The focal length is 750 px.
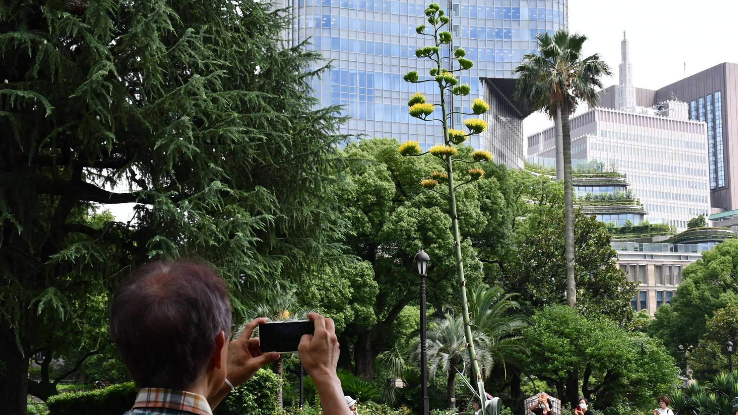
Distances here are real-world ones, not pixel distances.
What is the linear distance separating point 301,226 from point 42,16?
649 cm

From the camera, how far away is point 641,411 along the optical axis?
82.4 ft

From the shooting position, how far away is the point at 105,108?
1258 cm

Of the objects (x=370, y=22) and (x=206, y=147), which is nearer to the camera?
(x=206, y=147)

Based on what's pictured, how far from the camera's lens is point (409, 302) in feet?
107

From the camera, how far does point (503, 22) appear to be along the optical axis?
236 ft

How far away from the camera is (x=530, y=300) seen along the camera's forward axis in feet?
107

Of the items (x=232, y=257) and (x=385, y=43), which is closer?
(x=232, y=257)

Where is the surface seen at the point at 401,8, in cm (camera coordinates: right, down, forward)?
(298, -1824, 6838)

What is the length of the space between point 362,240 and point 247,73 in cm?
1473

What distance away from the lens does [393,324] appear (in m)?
33.2

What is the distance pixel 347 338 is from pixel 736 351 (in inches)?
912

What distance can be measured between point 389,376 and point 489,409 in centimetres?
2122

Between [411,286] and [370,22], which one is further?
[370,22]

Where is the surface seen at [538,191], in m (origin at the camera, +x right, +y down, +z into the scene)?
(9.73, -0.89, 42.75)

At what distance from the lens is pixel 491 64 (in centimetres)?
7200

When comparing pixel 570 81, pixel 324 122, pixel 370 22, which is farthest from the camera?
pixel 370 22

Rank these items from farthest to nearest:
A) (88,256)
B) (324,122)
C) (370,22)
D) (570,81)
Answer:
(370,22) → (570,81) → (324,122) → (88,256)

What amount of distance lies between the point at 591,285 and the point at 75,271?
25.4 metres

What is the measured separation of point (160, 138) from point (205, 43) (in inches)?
137

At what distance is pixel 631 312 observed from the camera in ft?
105

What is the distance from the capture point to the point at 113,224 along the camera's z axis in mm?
13797

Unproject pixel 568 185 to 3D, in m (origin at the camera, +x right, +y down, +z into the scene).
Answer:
(7.87, -0.89, 29.45)
